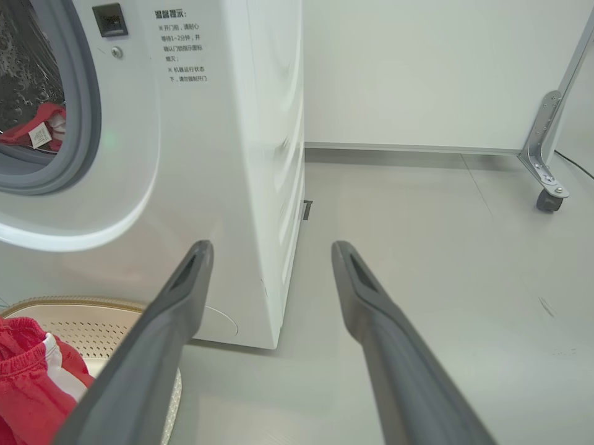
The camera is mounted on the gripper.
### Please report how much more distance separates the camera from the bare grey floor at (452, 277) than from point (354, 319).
51.3 centimeters

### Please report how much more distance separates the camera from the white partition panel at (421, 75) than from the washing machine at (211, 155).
48.3 centimeters

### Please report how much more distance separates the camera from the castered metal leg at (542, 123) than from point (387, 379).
70.3 centimeters

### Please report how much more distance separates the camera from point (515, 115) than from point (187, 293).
69.2 centimeters

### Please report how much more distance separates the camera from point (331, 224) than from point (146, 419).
66.1 centimeters

